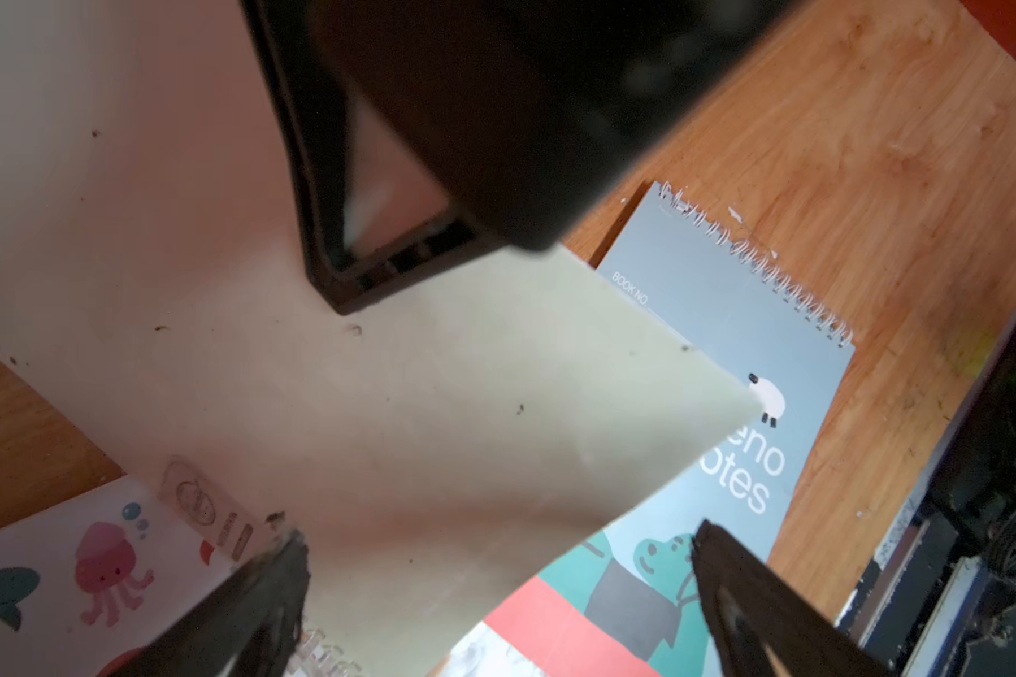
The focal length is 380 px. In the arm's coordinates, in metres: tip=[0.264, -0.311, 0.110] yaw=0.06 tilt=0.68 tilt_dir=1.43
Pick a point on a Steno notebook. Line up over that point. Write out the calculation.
Steno notebook: pixel (607, 615)
Where the gripper would land: (457, 481)
Offset right in the picture ≈ 0.073 m
Offset up in the picture ≈ -0.059 m
Picture right, in the arm's axes = (cos(yaw), sin(yaw)) = (cos(0.06), sin(0.06)) = (0.998, 0.060)
Picture up, in the arm's axes = (-sin(yaw), cos(yaw)) = (-0.060, 0.998)
Move = offset right × picture right + offset up × picture up = 0.073 × (0.998, 0.060) + (-0.059) × (-0.060, 0.998) = (0.076, -0.055) m
Target = tip + move = (0.264, -0.311) + (0.076, -0.055) = (0.340, -0.366) m
Distance to move = √(0.076² + (-0.055)²) = 0.094 m
Lined up before moving (within 0.02 m)? 0.094 ≥ 0.02, so no
